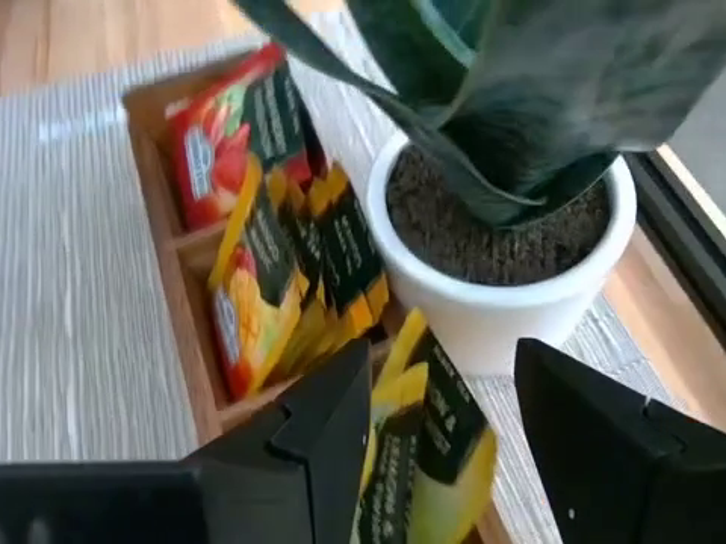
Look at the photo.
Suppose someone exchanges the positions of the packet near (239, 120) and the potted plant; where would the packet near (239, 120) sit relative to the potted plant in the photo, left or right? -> right
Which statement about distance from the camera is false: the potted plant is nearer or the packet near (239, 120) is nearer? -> the packet is nearer
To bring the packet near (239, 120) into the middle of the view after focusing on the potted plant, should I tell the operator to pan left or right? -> left
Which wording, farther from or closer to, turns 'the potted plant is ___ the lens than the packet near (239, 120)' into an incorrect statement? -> farther from
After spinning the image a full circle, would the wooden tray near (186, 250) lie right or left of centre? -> left
